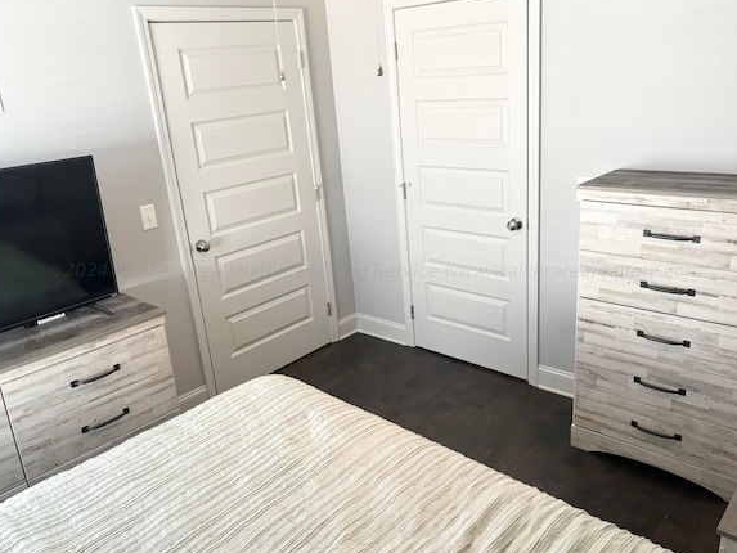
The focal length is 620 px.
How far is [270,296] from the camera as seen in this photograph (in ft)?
12.3

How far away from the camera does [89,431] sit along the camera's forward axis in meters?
2.49

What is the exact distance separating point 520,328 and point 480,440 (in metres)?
0.72

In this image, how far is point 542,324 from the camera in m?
3.28

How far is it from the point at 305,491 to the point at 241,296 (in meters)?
2.05

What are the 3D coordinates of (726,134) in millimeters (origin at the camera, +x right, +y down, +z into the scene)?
(1422, -565, 2431)

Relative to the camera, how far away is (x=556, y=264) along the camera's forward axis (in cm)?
313

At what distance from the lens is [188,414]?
207 cm

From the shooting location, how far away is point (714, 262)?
2185 millimetres

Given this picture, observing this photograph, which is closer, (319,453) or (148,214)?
(319,453)

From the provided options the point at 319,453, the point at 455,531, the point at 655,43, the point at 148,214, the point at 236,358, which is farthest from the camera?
the point at 236,358

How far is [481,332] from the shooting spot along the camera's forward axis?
359cm

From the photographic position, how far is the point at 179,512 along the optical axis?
1.61 m

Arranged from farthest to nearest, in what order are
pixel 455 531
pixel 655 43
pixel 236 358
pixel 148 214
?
pixel 236 358, pixel 148 214, pixel 655 43, pixel 455 531

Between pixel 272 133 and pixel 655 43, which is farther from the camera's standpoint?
pixel 272 133

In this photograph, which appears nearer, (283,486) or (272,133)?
(283,486)

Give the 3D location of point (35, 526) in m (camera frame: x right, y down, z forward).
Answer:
(-0.86, 0.64, 1.60)

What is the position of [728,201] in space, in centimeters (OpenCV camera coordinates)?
(123, -26, 208)

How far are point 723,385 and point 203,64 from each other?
277 centimetres

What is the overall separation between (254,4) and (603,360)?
255cm

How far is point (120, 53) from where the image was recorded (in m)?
2.85

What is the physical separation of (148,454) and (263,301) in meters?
1.88

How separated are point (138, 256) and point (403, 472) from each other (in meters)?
1.94
